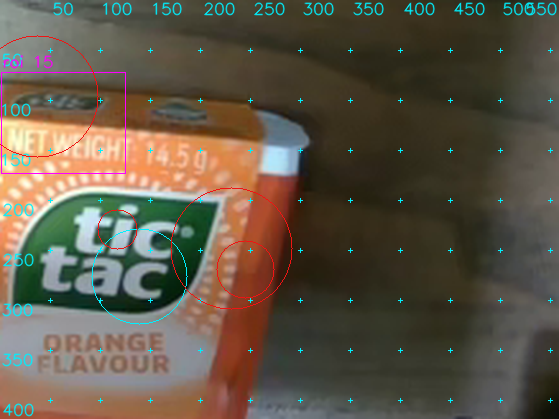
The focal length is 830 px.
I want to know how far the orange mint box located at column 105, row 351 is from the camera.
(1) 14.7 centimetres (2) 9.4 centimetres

2

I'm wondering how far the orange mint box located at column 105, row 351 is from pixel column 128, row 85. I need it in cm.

3.2 centimetres.

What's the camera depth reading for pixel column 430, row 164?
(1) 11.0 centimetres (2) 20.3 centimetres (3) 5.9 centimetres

1

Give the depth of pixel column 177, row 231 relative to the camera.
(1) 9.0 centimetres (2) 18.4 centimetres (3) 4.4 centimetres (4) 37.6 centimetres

1

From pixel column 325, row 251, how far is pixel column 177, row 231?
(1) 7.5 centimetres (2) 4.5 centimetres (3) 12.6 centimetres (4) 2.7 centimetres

4

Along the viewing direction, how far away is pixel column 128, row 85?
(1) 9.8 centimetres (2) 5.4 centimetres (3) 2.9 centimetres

1

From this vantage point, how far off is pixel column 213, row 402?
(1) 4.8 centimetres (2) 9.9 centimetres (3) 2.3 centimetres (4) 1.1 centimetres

2

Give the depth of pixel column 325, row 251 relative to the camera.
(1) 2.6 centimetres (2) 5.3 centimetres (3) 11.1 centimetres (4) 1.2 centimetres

3

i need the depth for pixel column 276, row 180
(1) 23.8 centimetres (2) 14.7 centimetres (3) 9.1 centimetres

3

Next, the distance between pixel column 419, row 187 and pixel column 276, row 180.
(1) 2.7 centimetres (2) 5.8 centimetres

1

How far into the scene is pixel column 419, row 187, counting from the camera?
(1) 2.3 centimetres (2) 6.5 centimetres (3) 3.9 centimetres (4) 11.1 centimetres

4

